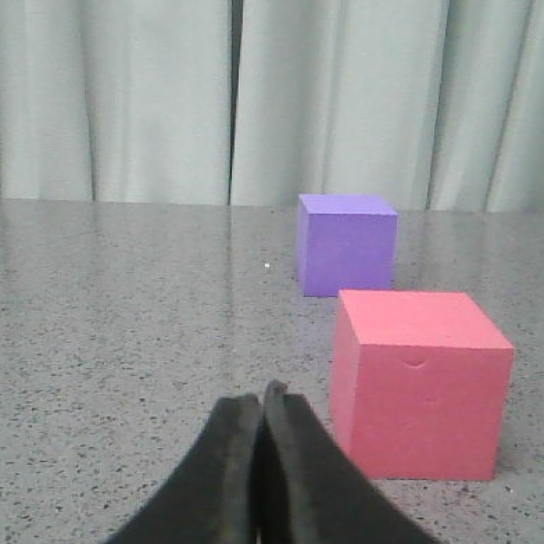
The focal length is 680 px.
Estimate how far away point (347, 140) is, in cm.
70.8
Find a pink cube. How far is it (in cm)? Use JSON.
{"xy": [422, 362], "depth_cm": 25.9}
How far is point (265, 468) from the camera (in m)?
0.107
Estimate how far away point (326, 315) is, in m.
0.441
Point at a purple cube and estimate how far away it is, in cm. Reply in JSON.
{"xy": [346, 231], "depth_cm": 45.6}
